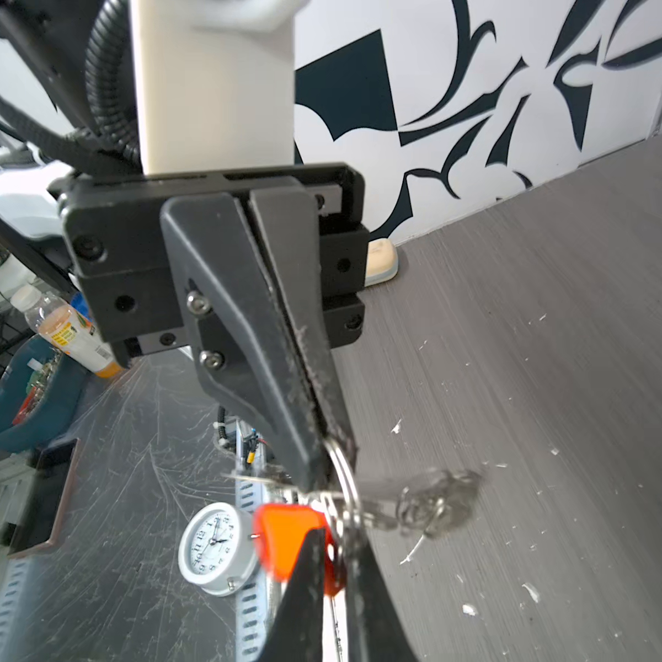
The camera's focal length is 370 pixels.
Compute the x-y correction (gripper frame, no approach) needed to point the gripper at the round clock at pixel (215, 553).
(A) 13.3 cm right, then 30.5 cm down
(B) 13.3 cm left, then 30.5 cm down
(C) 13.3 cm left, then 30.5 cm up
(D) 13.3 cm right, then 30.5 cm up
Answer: B
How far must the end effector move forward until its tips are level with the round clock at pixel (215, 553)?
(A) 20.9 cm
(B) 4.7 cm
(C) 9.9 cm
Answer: A
